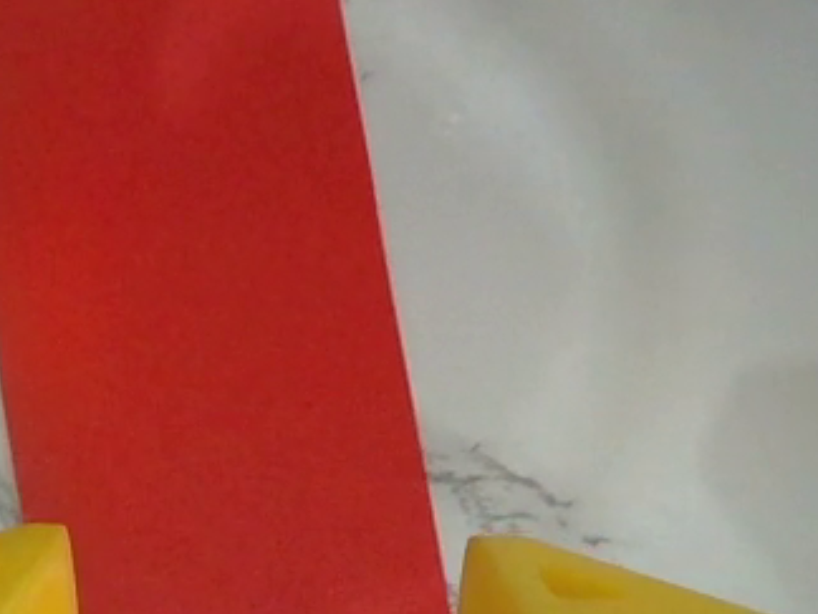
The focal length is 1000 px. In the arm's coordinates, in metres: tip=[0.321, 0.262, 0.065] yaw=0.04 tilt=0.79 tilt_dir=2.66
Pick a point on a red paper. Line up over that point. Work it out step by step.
Red paper: at (205, 392)
Spot straight below the gripper: (528, 448)
Gap right in the image ≈ -0.059 m
Gap up in the image ≈ -0.004 m
Image right, in the arm's axes = (cos(yaw), sin(yaw)) = (cos(0.04), sin(0.04)) = (0.999, 0.040)
Image up, in the arm's axes = (-sin(yaw), cos(yaw)) = (-0.040, 0.999)
Move = gap right × image right + gap up × image up = -0.059 × (0.999, 0.040) + (-0.004) × (-0.040, 0.999) = (-0.059, -0.006) m
Target = tip + move = (0.321, 0.262) + (-0.059, -0.006) = (0.262, 0.256) m
Distance to move = √((-0.059)² + (-0.006)²) = 0.059 m
Lined up already (within 0.02 m)? 0.059 ≥ 0.02, so no
